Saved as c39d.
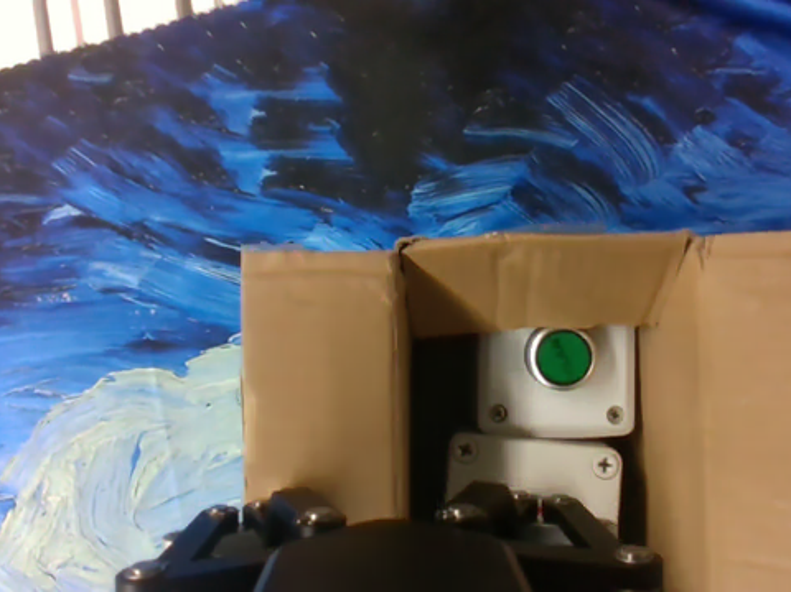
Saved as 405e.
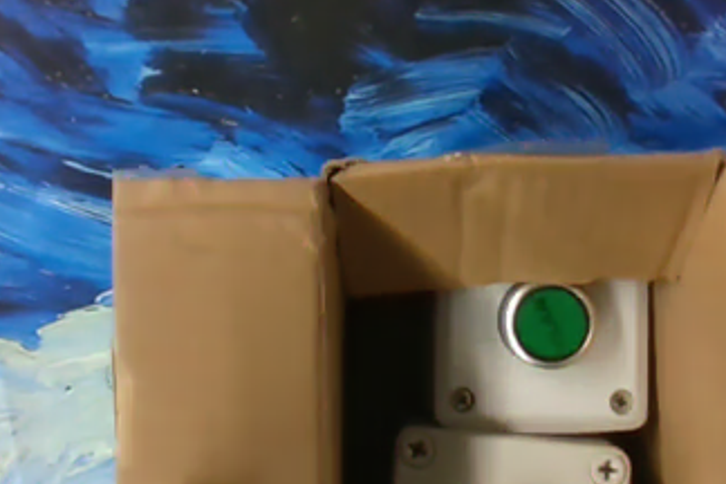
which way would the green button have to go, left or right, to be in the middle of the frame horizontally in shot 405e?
left
